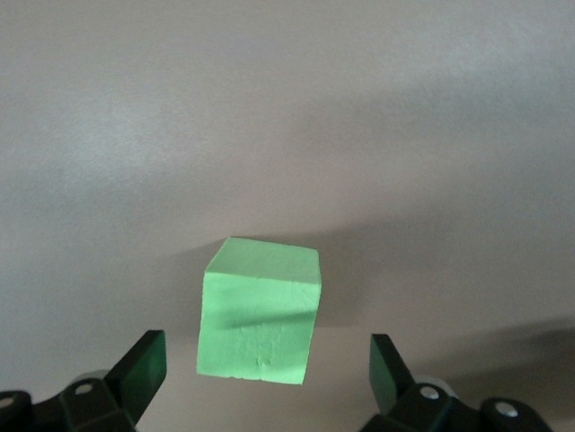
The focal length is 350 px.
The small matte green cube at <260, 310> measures 2 in across.
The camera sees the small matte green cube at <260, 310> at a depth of 7 in.
